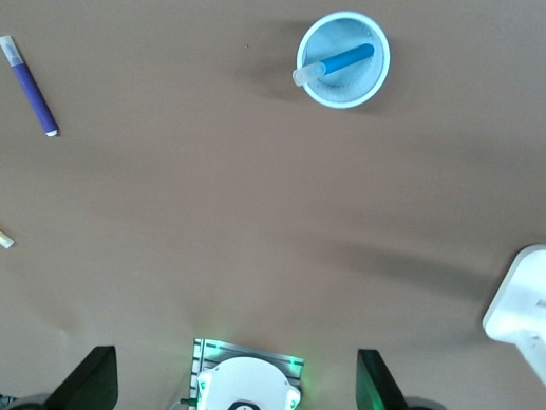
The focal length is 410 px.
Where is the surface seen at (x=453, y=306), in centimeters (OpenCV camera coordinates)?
(27.9, 15.8, 63.0)

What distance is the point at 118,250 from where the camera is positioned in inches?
25.51

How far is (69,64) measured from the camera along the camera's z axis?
20.75 inches

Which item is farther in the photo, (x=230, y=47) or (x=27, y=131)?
(x=27, y=131)

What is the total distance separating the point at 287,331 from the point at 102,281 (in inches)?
12.65

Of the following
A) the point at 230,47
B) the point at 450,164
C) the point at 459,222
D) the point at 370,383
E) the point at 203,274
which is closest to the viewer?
the point at 370,383

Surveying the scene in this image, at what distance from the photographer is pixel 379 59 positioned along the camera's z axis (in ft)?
1.41

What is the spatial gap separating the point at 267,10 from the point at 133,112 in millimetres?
220

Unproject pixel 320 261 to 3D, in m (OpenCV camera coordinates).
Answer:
(0.072, 0.086, 0.619)

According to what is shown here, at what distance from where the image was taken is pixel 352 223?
58.6 cm

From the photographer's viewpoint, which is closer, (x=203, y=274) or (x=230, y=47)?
(x=230, y=47)

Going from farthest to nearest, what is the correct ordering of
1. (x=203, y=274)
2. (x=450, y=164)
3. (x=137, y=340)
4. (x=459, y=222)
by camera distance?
(x=137, y=340) → (x=203, y=274) → (x=459, y=222) → (x=450, y=164)

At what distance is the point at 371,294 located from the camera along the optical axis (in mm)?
635

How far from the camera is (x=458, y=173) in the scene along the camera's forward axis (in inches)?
21.21

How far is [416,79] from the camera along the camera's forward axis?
0.49m

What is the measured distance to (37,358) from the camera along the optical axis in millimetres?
779

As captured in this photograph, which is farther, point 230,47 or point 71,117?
point 71,117

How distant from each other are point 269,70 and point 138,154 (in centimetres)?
21.9

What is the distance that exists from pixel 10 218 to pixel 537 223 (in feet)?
2.58

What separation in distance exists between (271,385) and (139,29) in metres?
0.58

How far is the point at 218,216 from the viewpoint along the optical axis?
1.978 feet

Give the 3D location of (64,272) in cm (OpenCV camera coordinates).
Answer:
(-35.1, 11.3, 67.9)

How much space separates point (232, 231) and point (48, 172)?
0.29m
